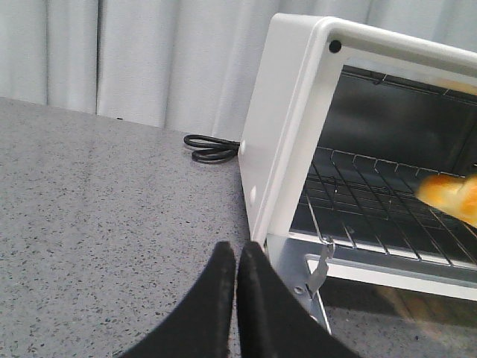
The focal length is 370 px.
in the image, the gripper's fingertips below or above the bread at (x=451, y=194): below
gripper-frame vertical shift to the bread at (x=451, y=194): down 6 cm
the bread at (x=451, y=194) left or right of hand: right
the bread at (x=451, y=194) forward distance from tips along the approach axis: 17 cm
